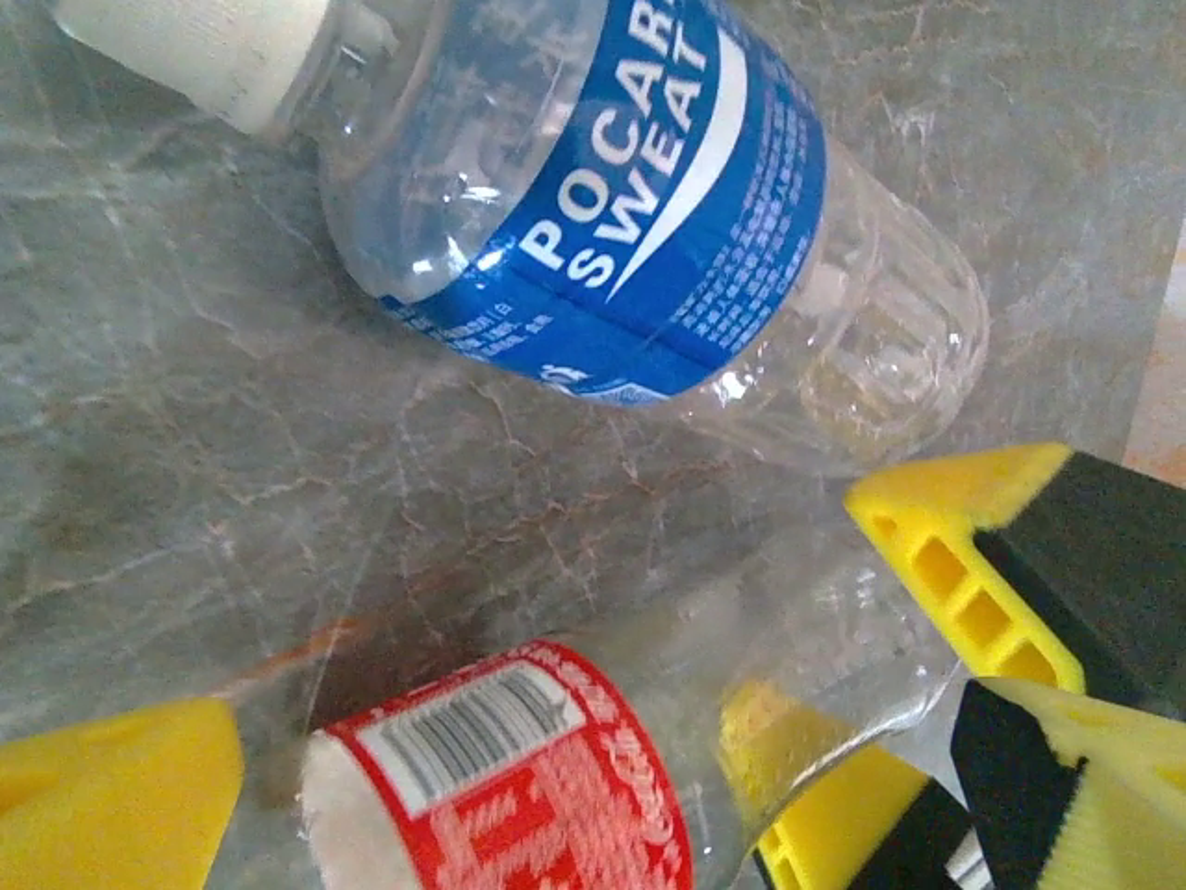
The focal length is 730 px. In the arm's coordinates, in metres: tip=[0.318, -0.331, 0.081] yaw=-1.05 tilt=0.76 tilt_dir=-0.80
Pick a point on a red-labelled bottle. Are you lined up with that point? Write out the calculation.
Red-labelled bottle: pixel (510, 779)
Going straight down, the gripper lands at: (365, 559)
Offset right in the image ≈ -0.002 m
Offset up in the image ≈ -0.019 m
Image right, in the arm's axes = (cos(yaw), sin(yaw)) = (cos(-1.05), sin(-1.05)) = (0.498, -0.867)
Image up, in the arm's axes = (-sin(yaw), cos(yaw)) = (0.867, 0.498)
Move = offset right × image right + offset up × image up = -0.002 × (0.498, -0.867) + (-0.019) × (0.867, 0.498) = (-0.017, -0.008) m
New position = tip + move = (0.318, -0.331) + (-0.017, -0.008) = (0.301, -0.339) m
Distance to move = √((-0.017)² + (-0.008)²) = 0.019 m
Lined up (within 0.02 m)? 0.019 < 0.02, so yes
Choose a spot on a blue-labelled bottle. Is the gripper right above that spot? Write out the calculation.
Blue-labelled bottle: pixel (632, 204)
Going straight down, the gripper lands at: (365, 559)
Offset right in the image ≈ 0.013 m
Offset up in the image ≈ 0.063 m
Image right, in the arm's axes = (cos(yaw), sin(yaw)) = (cos(-1.05), sin(-1.05)) = (0.498, -0.867)
Image up, in the arm's axes = (-sin(yaw), cos(yaw)) = (0.867, 0.498)
Move = offset right × image right + offset up × image up = 0.013 × (0.498, -0.867) + 0.063 × (0.867, 0.498) = (0.061, 0.020) m
New position = tip + move = (0.318, -0.331) + (0.061, 0.020) = (0.379, -0.311) m
Distance to move = √(0.061² + 0.020²) = 0.064 m
Lined up (within 0.02 m)? 0.064 ≥ 0.02, so no
